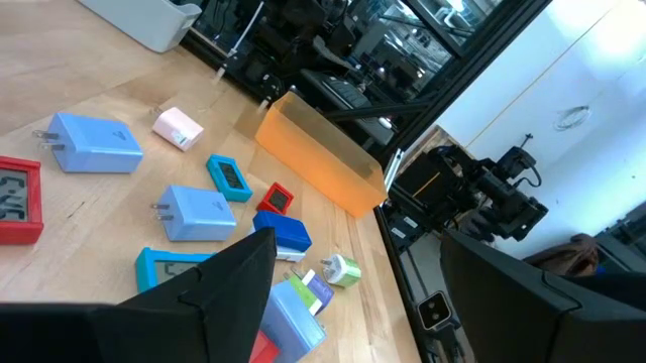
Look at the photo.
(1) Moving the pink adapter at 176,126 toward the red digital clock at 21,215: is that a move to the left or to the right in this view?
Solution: Left.
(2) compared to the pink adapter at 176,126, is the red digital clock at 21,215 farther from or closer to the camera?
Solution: Closer.
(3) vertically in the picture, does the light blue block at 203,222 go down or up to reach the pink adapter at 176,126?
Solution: Up.
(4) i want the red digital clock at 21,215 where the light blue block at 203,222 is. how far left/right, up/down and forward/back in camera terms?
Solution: Right: 8.4 centimeters; down: 1.4 centimeters; forward: 8.3 centimeters.
